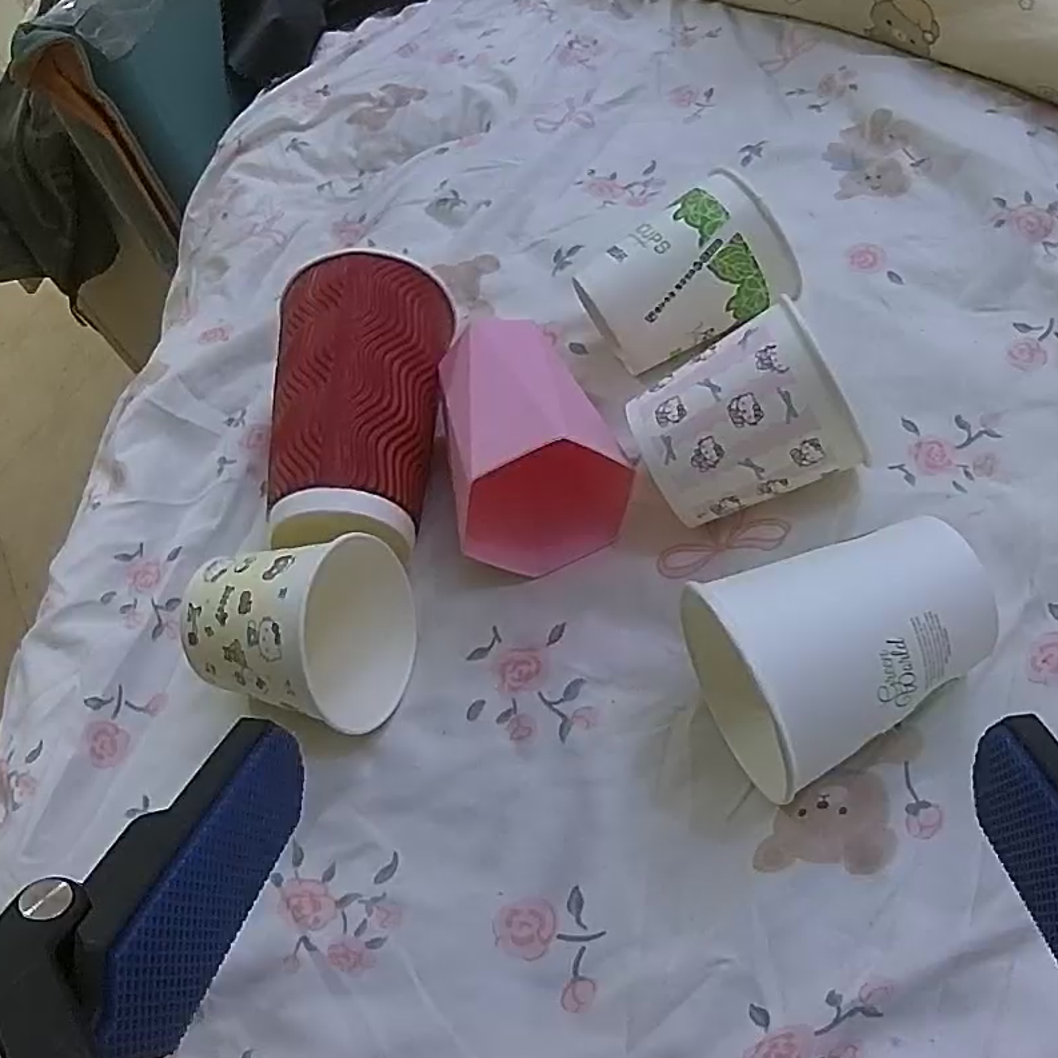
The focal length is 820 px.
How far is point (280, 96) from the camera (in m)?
0.59
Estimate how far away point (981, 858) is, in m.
0.21
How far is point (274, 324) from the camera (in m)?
0.41
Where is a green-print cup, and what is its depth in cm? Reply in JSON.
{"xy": [710, 256], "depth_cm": 32.1}
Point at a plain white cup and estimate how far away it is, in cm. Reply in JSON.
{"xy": [821, 649], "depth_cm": 20.8}
